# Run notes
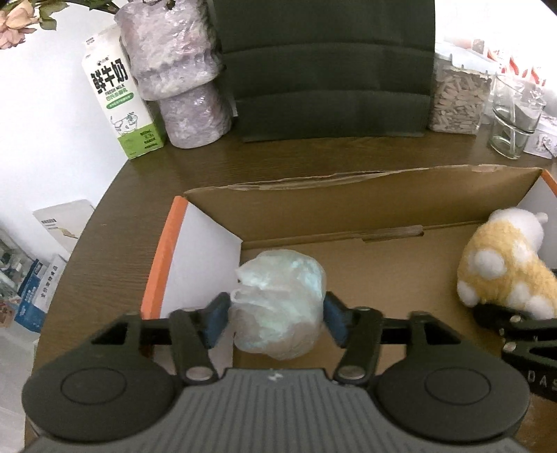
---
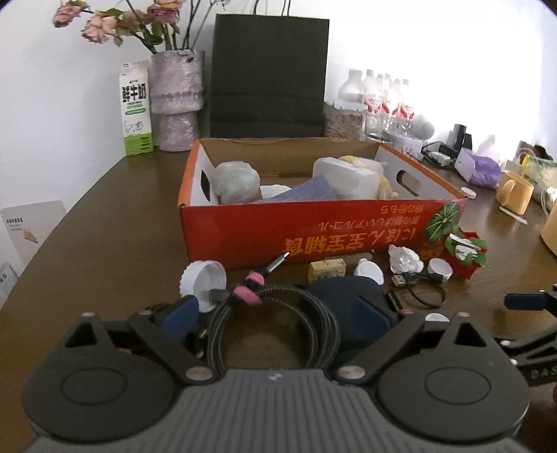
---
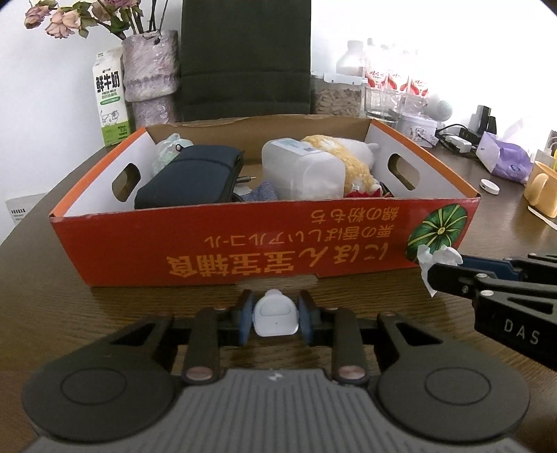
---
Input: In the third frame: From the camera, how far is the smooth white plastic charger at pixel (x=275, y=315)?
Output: The camera is 14.5 cm from the smooth white plastic charger at pixel (x=275, y=315).
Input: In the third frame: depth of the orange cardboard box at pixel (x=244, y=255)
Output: Somewhere near 16.3 cm.
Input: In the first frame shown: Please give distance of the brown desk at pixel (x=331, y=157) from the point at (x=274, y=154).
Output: Approximately 7.2 cm.
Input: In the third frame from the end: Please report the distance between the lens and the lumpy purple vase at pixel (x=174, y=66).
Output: Around 25.4 cm.
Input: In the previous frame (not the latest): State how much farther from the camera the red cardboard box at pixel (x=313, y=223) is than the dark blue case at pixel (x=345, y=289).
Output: Approximately 3.5 cm.
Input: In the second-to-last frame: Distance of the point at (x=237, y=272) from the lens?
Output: Roughly 23.9 cm from the viewpoint.
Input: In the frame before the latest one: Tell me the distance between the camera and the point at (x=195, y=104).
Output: It's about 50.5 cm away.
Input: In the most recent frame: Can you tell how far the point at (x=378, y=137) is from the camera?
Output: 31.5 cm or so.
